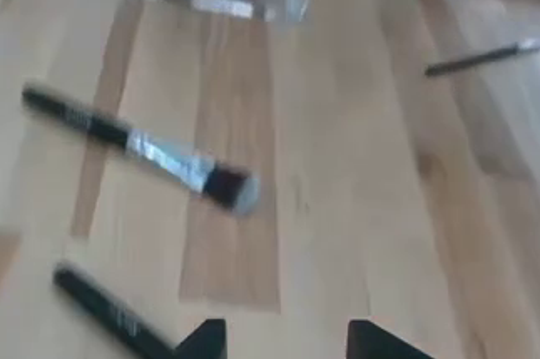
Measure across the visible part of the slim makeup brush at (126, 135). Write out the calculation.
Real size: about 13.8 cm
Opposite edges: (27, 86), (256, 200)
Size in the image = sqrt((256 - 27)^2 + (200 - 86)^2) = 256 px
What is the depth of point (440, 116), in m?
0.358
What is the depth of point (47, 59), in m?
0.316
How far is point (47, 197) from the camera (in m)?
0.255
